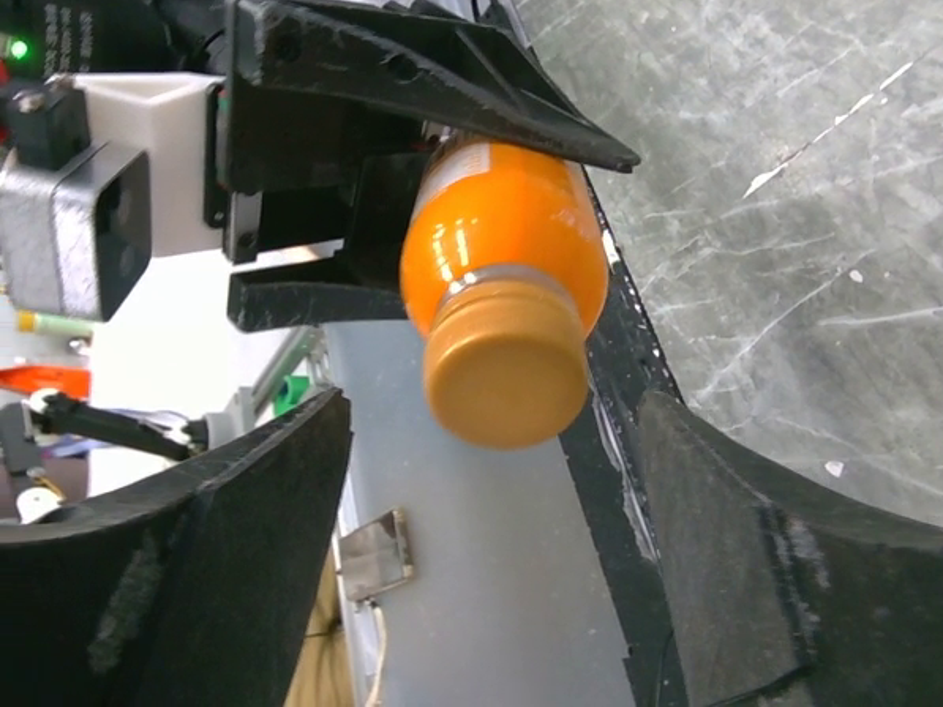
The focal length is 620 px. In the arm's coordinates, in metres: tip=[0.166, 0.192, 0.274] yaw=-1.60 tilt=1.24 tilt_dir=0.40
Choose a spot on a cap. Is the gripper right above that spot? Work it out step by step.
Cap: pixel (506, 373)
Going straight down, the gripper lands at: (495, 401)
Offset right in the image ≈ 0.009 m
Offset up in the image ≈ 0.005 m
Image right, in the arm's axes = (cos(yaw), sin(yaw)) = (cos(-1.60), sin(-1.60)) = (-0.029, -1.000)
Image up, in the arm's axes = (-sin(yaw), cos(yaw)) = (1.000, -0.029)
Move = offset right × image right + offset up × image up = 0.009 × (-0.029, -1.000) + 0.005 × (1.000, -0.029) = (0.005, -0.009) m
New position = tip + move = (0.166, 0.192) + (0.005, -0.009) = (0.171, 0.183) m
Length of the move = √(0.005² + (-0.009)²) = 0.010 m
Lined up (within 0.02 m)? 0.010 < 0.02, so yes
